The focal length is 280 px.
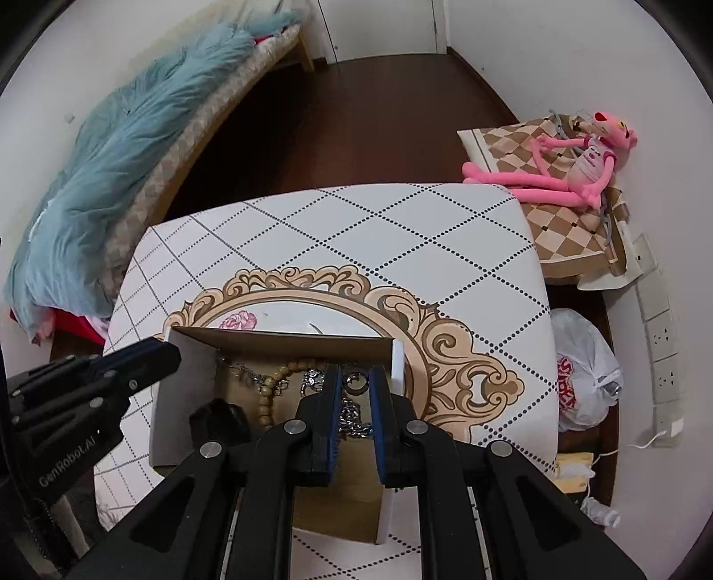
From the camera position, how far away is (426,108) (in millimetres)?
1059

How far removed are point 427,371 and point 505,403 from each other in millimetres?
71

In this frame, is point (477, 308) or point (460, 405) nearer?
point (460, 405)

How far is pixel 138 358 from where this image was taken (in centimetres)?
10.9

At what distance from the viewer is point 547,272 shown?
0.45m

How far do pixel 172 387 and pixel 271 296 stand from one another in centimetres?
12.8

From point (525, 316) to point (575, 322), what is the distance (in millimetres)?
453

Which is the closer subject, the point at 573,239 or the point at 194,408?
the point at 194,408

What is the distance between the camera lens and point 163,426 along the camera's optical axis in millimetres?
164

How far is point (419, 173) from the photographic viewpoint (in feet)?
2.92

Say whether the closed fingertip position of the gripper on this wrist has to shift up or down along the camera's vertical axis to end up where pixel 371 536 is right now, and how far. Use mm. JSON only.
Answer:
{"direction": "down", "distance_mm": 95}

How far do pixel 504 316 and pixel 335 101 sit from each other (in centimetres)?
153.0

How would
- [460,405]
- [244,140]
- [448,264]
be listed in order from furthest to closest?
[244,140] > [448,264] > [460,405]

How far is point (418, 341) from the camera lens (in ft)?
0.71

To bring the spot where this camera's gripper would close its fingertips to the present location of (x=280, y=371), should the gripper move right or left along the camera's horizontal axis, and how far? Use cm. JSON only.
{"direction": "left", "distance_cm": 6.2}

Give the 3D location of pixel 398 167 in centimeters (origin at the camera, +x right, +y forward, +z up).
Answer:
(16.3, 91.7, 50.0)

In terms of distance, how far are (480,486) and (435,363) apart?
0.504 feet

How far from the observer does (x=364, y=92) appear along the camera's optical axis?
1220 millimetres

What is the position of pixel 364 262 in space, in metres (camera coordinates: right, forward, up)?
(0.009, 0.254, 0.039)

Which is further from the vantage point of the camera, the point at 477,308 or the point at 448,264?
the point at 448,264

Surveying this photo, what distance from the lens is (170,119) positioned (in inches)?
18.63

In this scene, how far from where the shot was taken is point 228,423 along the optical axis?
19.4 cm

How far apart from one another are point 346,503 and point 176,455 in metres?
0.15

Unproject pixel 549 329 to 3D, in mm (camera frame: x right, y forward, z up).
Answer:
(171, 196, -22)

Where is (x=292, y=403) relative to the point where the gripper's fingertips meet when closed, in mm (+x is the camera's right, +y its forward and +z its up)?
(-53, 86, -46)

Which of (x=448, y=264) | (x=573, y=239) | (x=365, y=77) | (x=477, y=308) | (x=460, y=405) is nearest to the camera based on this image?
(x=460, y=405)

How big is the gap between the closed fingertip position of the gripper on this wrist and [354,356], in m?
0.07
